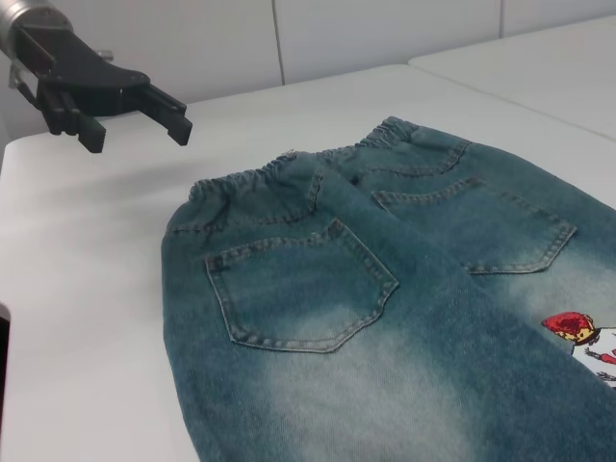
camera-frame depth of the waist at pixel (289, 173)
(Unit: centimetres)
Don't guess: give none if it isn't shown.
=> Close to 55.1 centimeters.
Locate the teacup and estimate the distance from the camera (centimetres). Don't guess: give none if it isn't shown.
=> none
